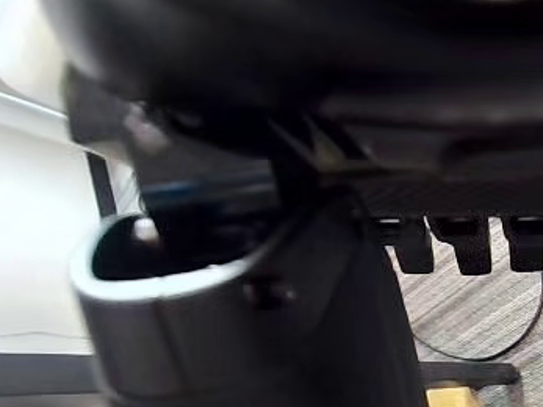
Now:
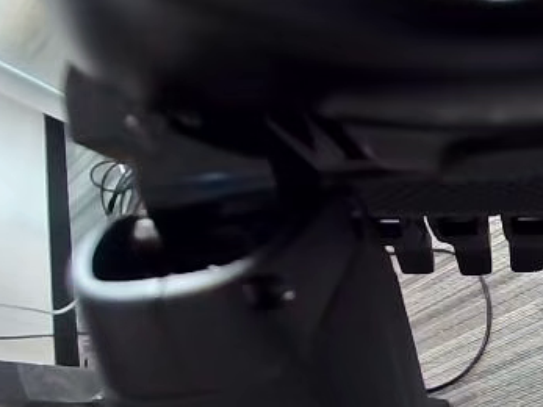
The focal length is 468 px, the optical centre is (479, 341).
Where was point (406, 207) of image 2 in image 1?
on the gripper
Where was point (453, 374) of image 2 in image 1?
[513, 338]
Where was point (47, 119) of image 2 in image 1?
[90, 158]
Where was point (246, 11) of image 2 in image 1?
on the gripper
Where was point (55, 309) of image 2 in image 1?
hidden
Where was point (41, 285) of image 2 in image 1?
hidden
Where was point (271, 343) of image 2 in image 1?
on the gripper
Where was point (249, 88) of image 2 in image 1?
on the gripper
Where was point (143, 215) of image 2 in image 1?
on the gripper
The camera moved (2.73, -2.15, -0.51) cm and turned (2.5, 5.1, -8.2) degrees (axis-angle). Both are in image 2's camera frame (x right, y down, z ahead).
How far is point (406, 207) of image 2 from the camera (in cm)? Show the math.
In image 1: it moves with the camera, so can't triangulate
Depth by eye ≈ 6.2 cm
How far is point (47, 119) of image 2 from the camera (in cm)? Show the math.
In image 1: (90, 158)
Lens distortion: too large to triangulate
Depth by eye ≈ 119.3 cm
